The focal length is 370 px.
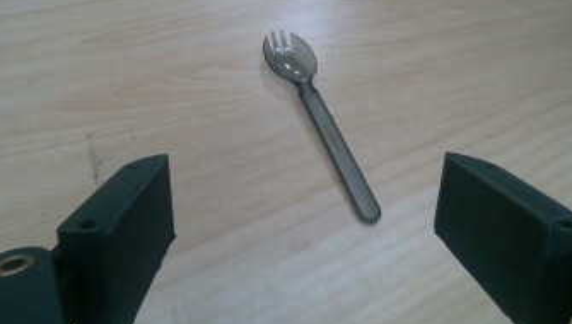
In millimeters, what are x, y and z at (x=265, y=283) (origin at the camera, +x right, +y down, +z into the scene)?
(-9, 50, 152)

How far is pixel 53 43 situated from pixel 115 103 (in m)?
0.070

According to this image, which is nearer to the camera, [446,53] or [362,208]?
[362,208]

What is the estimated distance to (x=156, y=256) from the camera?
87mm

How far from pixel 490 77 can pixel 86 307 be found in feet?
0.868

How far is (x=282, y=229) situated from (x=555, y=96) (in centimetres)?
20.6

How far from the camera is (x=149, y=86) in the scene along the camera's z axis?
0.688ft

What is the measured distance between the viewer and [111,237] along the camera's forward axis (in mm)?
66

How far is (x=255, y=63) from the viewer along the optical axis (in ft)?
0.759

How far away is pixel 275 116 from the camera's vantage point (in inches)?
8.14

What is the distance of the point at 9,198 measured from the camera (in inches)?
6.27

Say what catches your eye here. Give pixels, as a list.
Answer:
- small smoky-clear plastic spork (323, 125)

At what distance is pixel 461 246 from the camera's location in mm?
94

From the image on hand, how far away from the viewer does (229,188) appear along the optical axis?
0.176m

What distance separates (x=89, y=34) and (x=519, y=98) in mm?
278

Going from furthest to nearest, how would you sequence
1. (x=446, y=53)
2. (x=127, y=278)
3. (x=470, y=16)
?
(x=470, y=16) > (x=446, y=53) > (x=127, y=278)

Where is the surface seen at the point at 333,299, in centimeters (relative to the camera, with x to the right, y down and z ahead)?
(1.9, 5.6, 15.2)

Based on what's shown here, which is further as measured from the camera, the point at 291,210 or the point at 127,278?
the point at 291,210
